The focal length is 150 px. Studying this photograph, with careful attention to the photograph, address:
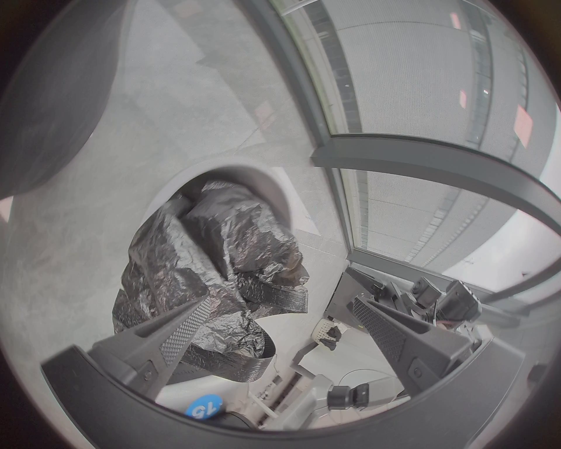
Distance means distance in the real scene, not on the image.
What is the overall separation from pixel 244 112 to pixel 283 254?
392 mm

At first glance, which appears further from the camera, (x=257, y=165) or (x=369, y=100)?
(x=369, y=100)

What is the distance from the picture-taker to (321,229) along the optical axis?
92.3 centimetres

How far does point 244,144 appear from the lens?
0.393 m

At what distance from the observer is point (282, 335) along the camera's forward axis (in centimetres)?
97.0

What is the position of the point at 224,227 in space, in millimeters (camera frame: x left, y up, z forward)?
(45, -3, 116)

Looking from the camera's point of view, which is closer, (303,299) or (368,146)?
(303,299)

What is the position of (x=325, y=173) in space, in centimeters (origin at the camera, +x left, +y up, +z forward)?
(-24.3, 27.9, 78.4)

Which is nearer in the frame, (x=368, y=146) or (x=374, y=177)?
(x=368, y=146)

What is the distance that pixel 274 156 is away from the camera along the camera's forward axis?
489 millimetres

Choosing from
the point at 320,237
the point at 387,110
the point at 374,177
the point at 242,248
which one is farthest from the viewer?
the point at 320,237

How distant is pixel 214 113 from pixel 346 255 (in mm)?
1773

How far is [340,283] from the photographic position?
176.8 cm

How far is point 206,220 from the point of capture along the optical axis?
11.6cm

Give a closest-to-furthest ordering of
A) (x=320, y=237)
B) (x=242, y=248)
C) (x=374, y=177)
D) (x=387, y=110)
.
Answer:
(x=242, y=248) < (x=387, y=110) < (x=374, y=177) < (x=320, y=237)

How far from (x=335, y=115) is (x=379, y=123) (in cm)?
18.0

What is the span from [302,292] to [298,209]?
50.3 centimetres

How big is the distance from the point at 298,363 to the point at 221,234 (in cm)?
230.2

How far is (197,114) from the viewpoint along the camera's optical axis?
0.273 m

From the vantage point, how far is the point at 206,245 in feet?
0.372

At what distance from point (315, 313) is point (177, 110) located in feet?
5.861

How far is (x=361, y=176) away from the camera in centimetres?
74.5

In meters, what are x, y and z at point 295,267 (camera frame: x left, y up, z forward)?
(-0.023, -0.068, 0.236)
